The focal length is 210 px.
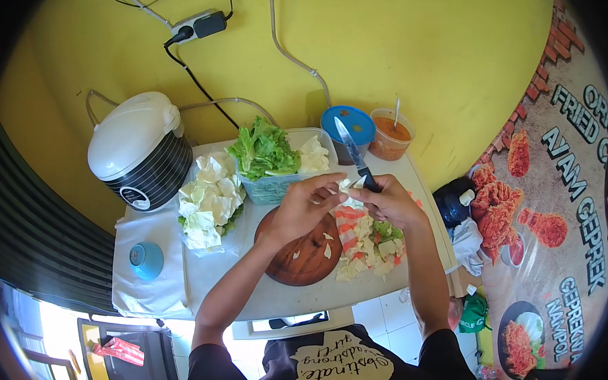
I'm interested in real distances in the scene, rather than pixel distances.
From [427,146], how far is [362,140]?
0.60 meters

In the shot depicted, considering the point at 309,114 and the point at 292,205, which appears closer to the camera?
the point at 292,205

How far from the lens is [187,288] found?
0.38 m

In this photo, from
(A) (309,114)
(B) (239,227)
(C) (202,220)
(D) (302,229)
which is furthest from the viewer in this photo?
(A) (309,114)

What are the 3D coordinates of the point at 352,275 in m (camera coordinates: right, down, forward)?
(0.106, 0.186, 0.421)

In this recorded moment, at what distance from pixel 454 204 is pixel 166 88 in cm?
168.1

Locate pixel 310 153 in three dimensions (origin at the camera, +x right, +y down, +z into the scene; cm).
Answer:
(1.6, -8.6, 48.6)

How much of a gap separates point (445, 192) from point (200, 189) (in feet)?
4.92

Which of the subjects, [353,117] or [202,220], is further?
[353,117]

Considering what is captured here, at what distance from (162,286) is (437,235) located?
2.331ft

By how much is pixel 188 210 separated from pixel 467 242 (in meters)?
1.61

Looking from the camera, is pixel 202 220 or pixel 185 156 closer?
pixel 202 220

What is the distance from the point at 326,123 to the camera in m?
0.55

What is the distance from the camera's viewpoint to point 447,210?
123.8cm

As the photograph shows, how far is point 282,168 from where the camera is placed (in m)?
0.40

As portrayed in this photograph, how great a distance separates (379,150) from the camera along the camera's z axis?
0.58 meters

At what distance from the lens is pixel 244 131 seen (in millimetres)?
405

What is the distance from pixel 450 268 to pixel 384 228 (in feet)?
0.78

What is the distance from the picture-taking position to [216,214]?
399mm

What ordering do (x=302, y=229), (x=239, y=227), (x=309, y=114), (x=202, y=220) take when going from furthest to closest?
1. (x=309, y=114)
2. (x=239, y=227)
3. (x=202, y=220)
4. (x=302, y=229)

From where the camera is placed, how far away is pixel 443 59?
612 mm

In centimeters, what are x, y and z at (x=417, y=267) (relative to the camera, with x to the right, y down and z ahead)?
(20.1, 13.7, 31.3)

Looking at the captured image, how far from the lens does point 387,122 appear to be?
2.029 ft
